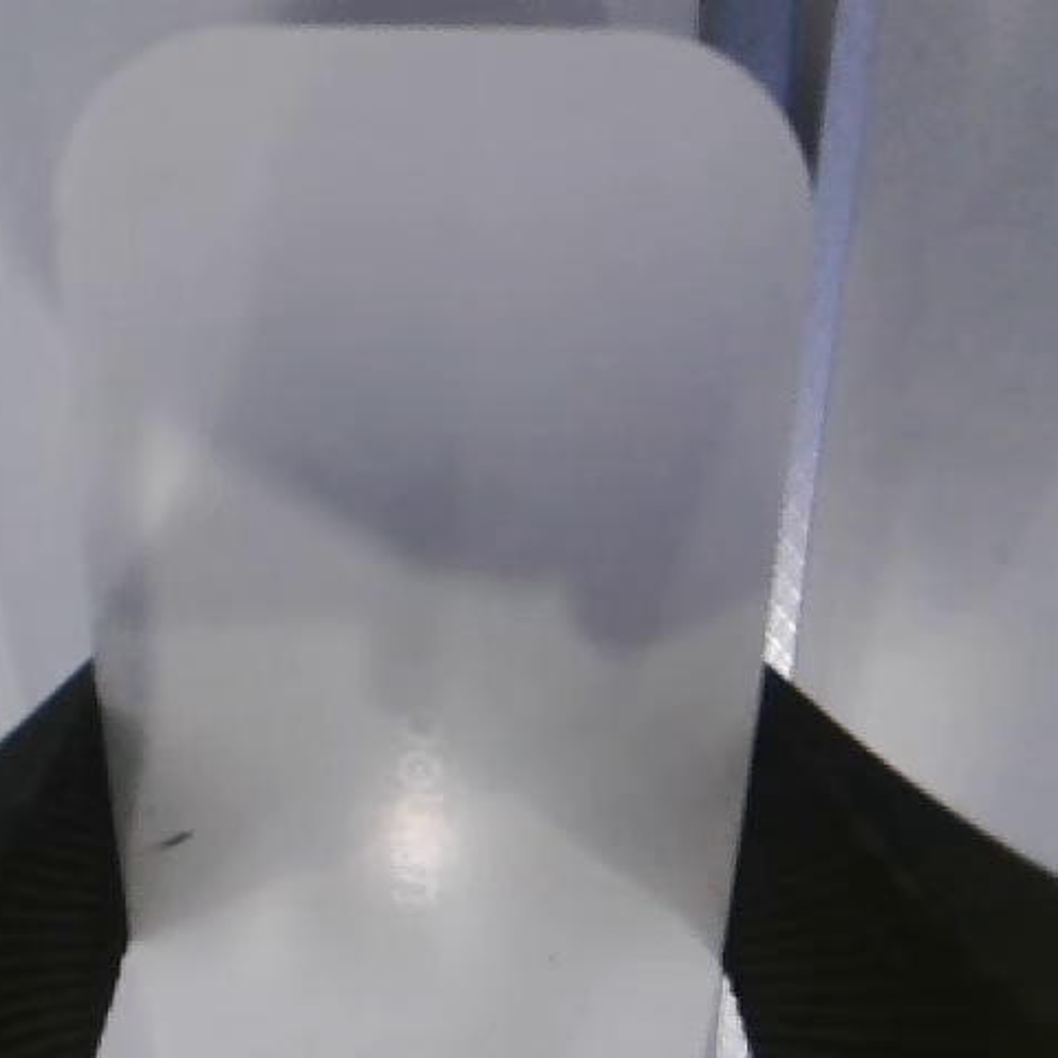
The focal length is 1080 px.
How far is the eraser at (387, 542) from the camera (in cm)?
10.0
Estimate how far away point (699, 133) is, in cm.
8.9
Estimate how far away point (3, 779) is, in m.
0.09
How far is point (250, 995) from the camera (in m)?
0.12
